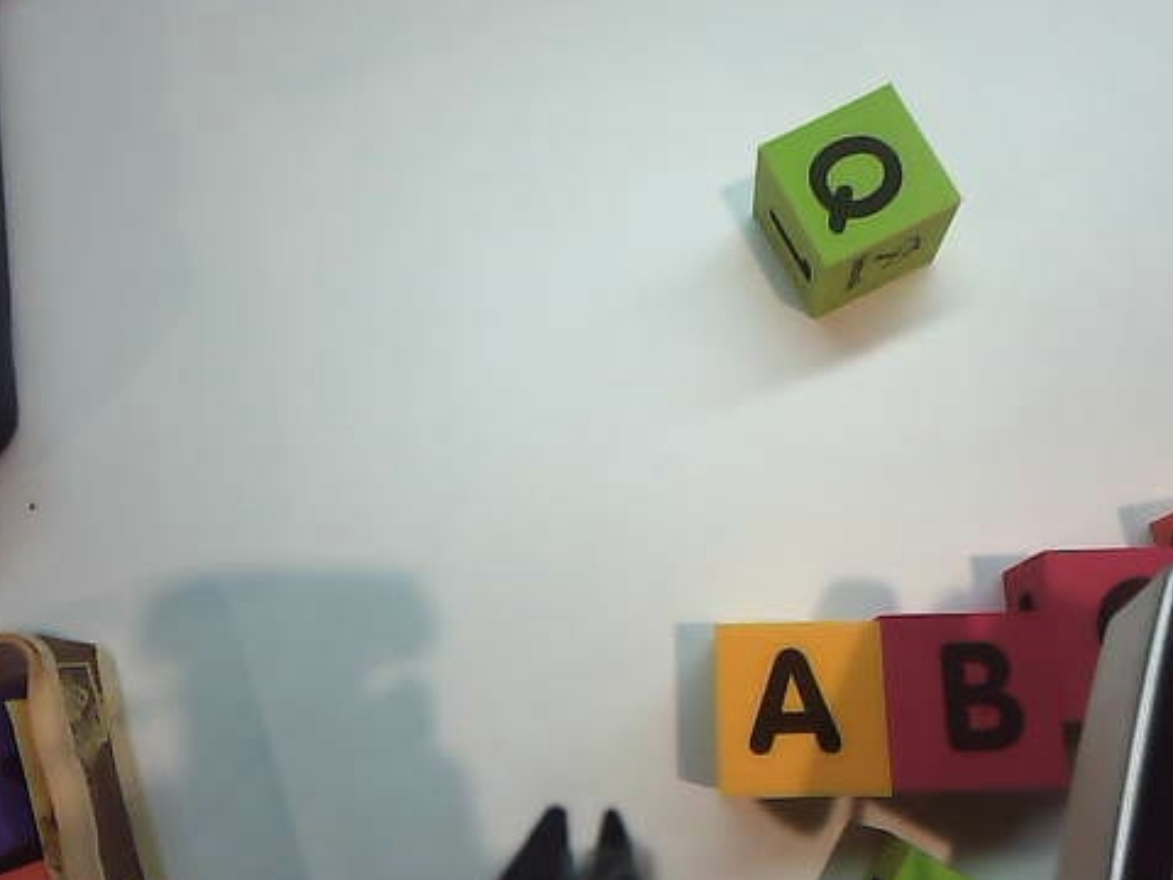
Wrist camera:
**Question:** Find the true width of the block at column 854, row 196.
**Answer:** 0.067 m.

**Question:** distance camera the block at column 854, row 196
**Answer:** 0.371 m.

